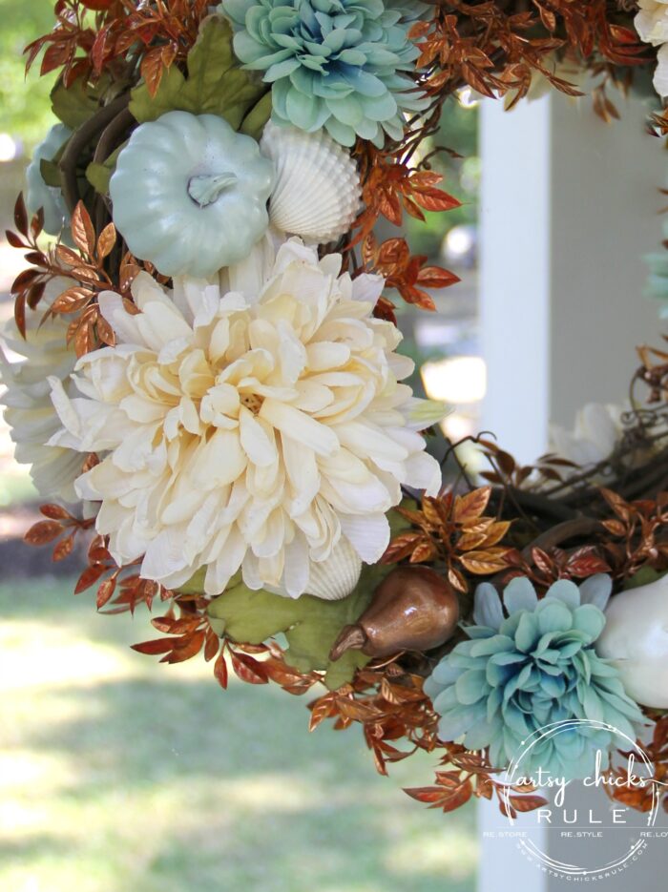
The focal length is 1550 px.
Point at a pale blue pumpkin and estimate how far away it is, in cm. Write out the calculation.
Position in the image: (190, 194)
Opposite edges: (167, 114), (215, 272)
Span in the image = sqrt((215 - 167)**2 + (272 - 114)**2) = 165 px
Actual span ~ 6.9 cm
Depth = focal length * actual span / span in the image = 1550 * 6.9 / 165 = 64.8 cm
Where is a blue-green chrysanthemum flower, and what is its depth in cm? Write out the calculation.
Position in the image: (535, 680)
Opposite edges: (488, 583), (570, 777)
Span in the image = sqrt((570 - 488)**2 + (777 - 583)**2) = 211 px
Actual span ~ 9.5 cm
Depth = focal length * actual span / span in the image = 1550 * 9.5 / 211 = 69.8 cm
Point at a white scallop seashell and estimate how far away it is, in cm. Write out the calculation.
Position in the image: (310, 184)
Opposite edges: (286, 127), (334, 239)
Span in the image = sqrt((334 - 286)**2 + (239 - 127)**2) = 122 px
Actual span ~ 5.3 cm
Depth = focal length * actual span / span in the image = 1550 * 5.3 / 122 = 67.3 cm
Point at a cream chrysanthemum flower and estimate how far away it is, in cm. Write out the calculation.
Position in the image: (246, 423)
Opposite edges: (77, 488), (409, 363)
Span in the image = sqrt((409 - 77)**2 + (488 - 363)**2) = 355 px
Actual span ~ 14.7 cm
Depth = focal length * actual span / span in the image = 1550 * 14.7 / 355 = 64.2 cm
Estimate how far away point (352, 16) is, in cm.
65.3
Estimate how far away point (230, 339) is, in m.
0.637
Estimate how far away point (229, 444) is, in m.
0.632
